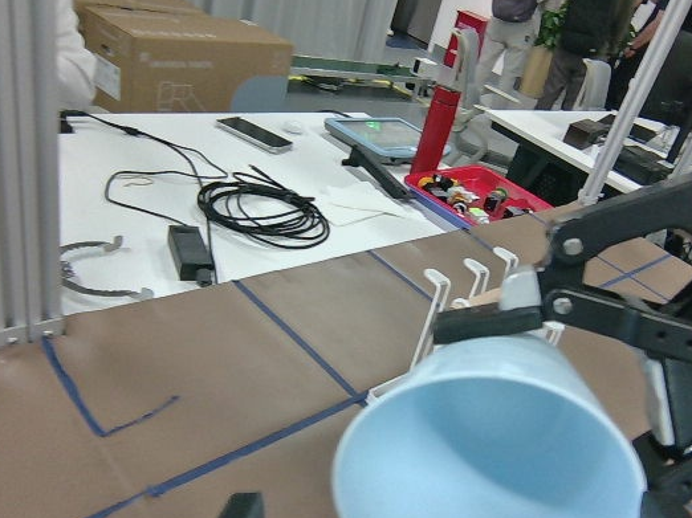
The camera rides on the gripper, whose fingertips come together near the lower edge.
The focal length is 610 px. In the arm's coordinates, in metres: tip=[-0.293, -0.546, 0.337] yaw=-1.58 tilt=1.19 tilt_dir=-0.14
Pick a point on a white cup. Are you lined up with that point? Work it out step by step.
White cup: at (488, 480)
Where the gripper would land if lowered vertically: below the picture
Offset right in the picture ≈ 0.032 m
Offset up in the picture ≈ 0.056 m
Picture right, in the arm's axes = (cos(yaw), sin(yaw)) = (cos(-1.58), sin(-1.58)) = (-0.009, -1.000)
Picture up, in the arm's axes = (-sin(yaw), cos(yaw)) = (1.000, -0.009)
Move = offset right · picture right + offset up · picture up = 0.032 · (-0.009, -1.000) + 0.056 · (1.000, -0.009) = (0.056, -0.033) m
Goal = tip + move = (-0.293, -0.546) + (0.056, -0.033) = (-0.237, -0.579) m
Distance to move = √(0.056² + (-0.033)²) = 0.065 m
Lined up (within 0.02 m)? 0.065 ≥ 0.02, so no
